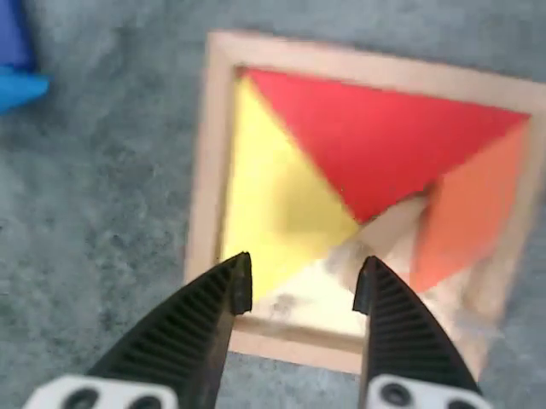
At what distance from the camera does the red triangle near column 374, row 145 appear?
0.133 m, roughly.
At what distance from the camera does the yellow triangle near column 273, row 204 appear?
0.141 m, roughly.
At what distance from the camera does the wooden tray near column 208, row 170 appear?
0.139 m, roughly.
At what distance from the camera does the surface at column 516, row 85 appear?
0.128 m, roughly.
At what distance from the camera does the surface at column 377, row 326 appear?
0.094 m, roughly.
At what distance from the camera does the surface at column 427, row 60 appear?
0.136 m, roughly.
